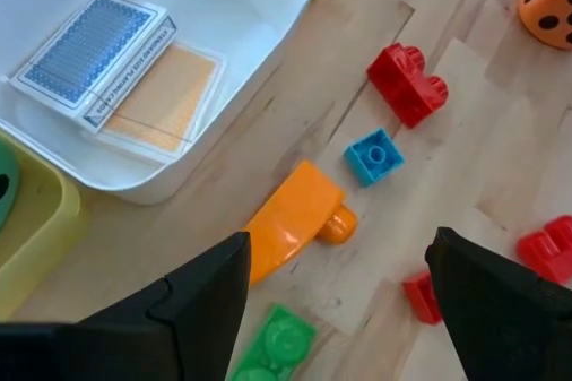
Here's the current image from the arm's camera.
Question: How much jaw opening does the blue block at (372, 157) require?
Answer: 3.8cm

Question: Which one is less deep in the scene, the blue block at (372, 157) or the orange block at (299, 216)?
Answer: the orange block

